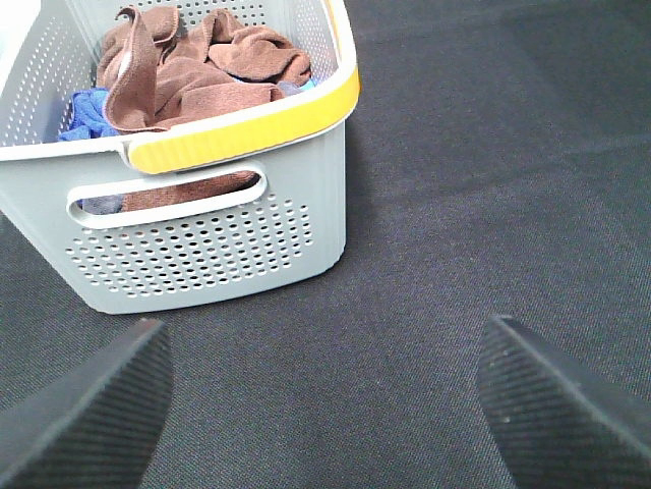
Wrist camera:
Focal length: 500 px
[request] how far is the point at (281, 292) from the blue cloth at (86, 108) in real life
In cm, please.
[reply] approx. 26.0cm
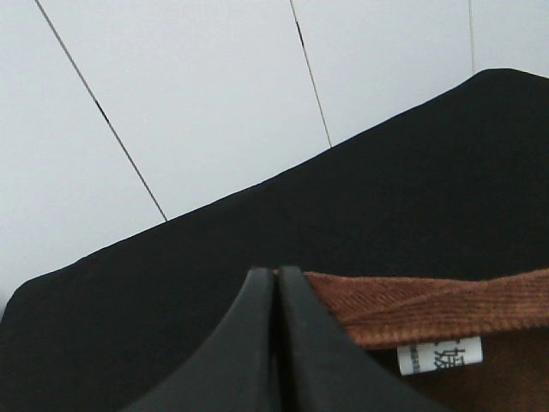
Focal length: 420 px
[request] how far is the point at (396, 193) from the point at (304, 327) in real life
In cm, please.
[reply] approx. 69.5cm
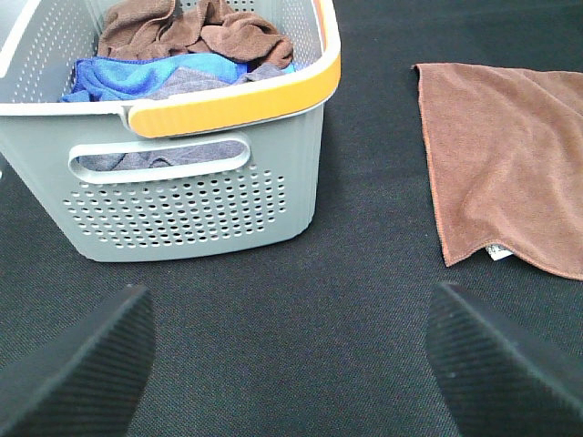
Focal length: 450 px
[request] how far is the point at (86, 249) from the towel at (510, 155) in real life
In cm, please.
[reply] approx. 44.1cm
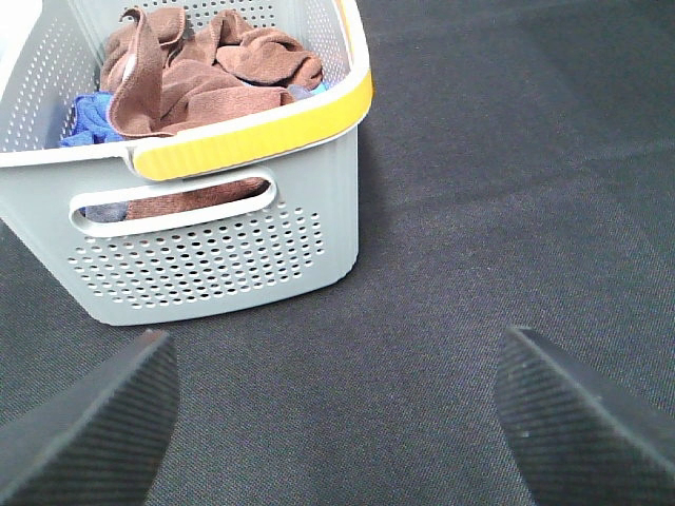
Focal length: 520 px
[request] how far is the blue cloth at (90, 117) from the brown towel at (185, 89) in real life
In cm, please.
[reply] approx. 9.1cm
